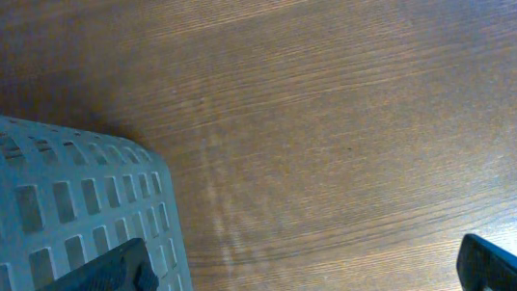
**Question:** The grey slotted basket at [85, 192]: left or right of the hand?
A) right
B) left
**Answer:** B

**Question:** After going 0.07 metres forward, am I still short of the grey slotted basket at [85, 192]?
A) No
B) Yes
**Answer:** B

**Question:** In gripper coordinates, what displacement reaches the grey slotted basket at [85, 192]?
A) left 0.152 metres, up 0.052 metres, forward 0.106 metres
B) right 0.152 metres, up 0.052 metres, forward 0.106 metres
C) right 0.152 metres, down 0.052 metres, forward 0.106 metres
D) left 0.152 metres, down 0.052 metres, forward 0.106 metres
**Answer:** D

